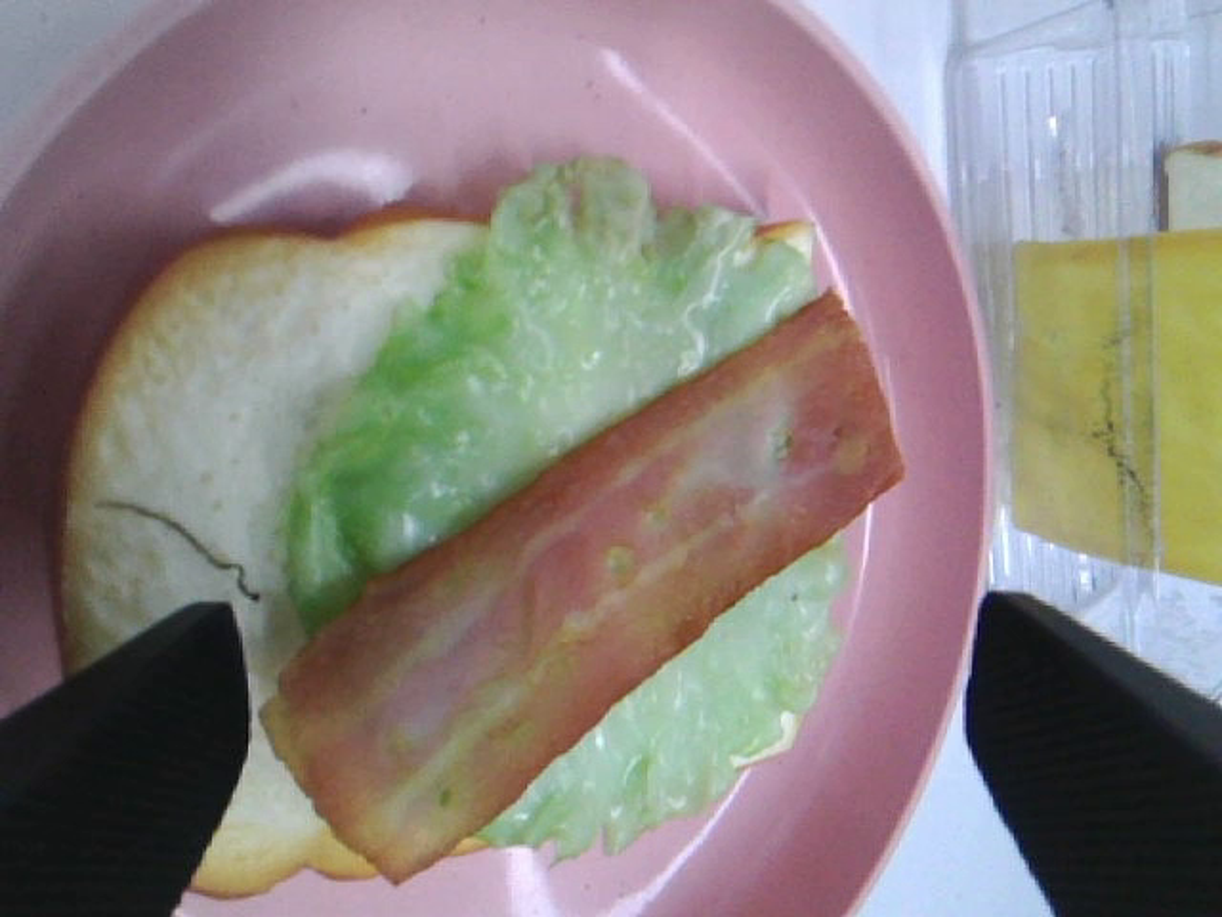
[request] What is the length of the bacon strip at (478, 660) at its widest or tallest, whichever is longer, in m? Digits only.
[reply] 0.13
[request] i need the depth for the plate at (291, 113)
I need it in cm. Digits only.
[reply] 14
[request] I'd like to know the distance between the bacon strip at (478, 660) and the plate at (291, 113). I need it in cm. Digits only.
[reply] 9
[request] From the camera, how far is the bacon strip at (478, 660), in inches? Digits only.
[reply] 6
